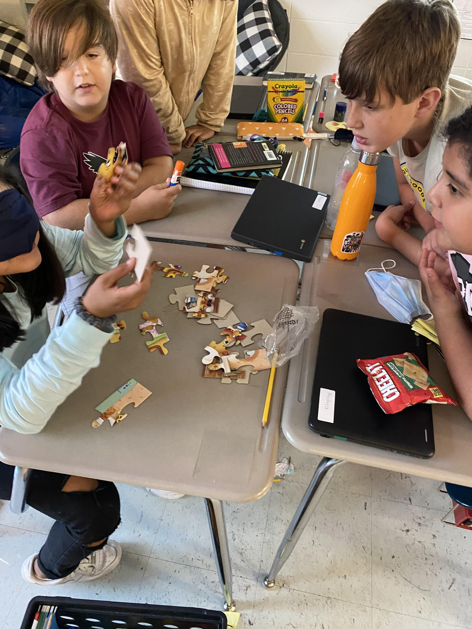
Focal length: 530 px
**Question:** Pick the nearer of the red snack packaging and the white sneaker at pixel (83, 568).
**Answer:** the red snack packaging

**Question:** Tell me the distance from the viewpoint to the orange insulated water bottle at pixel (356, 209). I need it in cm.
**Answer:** approx. 106.6 centimeters

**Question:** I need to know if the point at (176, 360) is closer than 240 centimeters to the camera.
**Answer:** yes

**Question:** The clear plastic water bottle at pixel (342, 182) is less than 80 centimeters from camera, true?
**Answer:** no

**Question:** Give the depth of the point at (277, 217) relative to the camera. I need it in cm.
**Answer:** approx. 123.1 centimeters

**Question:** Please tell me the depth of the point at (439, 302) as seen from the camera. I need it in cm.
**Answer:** approx. 101.3 centimeters

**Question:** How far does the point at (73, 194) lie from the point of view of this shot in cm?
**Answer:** approx. 117.7 centimeters

